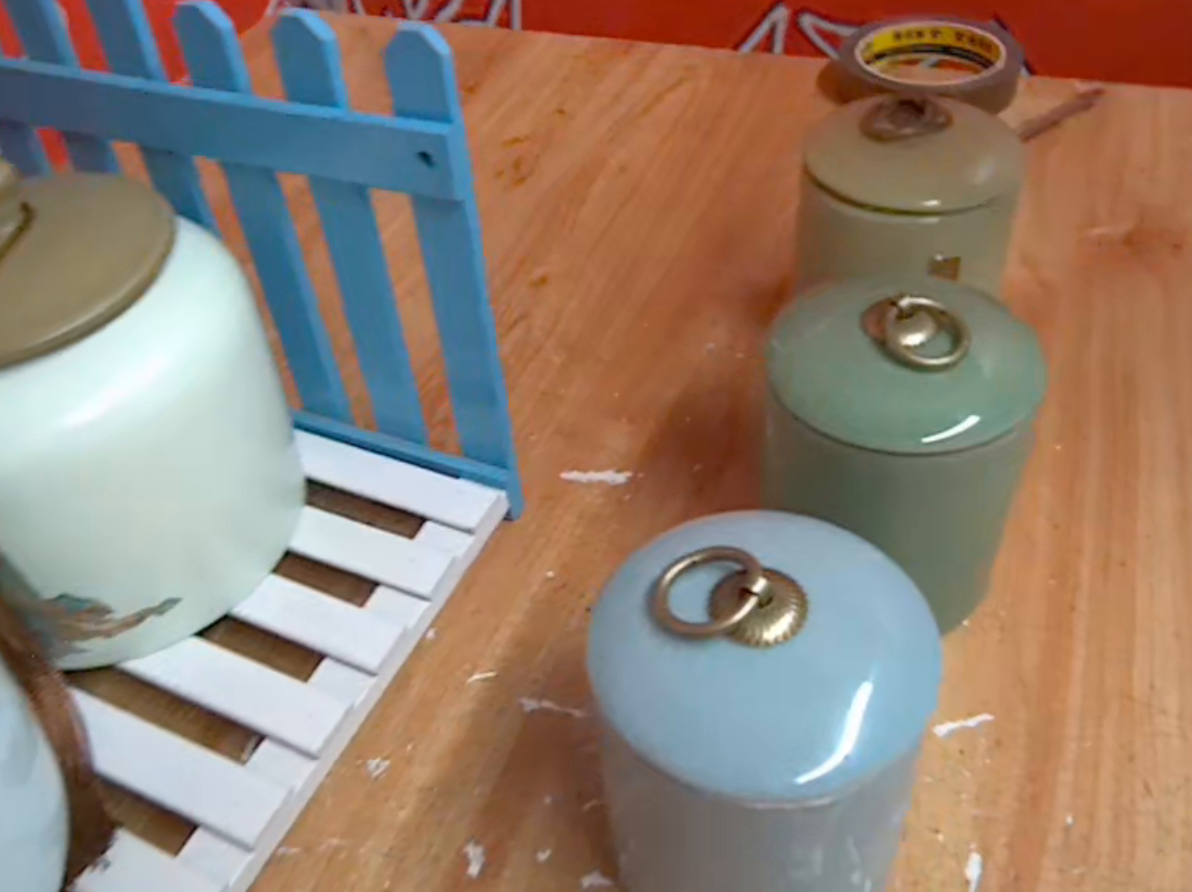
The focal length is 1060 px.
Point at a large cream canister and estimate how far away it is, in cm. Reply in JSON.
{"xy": [55, 378], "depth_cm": 29.1}
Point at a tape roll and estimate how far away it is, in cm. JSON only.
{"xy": [917, 51], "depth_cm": 63.7}
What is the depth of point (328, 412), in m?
0.415
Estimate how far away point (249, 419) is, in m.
0.343
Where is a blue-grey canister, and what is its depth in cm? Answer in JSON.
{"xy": [759, 641], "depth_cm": 23.0}
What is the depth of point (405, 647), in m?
0.346
